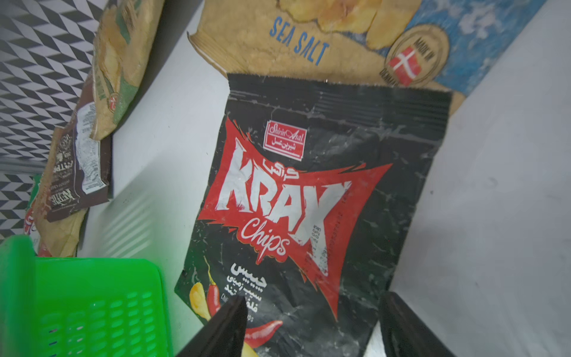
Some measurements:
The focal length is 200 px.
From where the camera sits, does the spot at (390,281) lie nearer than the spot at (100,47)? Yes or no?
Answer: yes
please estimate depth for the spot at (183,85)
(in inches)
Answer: 8.2 in
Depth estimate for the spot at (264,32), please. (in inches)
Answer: 5.8 in
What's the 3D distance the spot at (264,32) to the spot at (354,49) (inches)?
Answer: 2.9 in
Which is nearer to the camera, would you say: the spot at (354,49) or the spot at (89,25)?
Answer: the spot at (354,49)
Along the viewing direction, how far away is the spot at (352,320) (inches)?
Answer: 4.2 in
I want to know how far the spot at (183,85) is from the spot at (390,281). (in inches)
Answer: 9.7 in
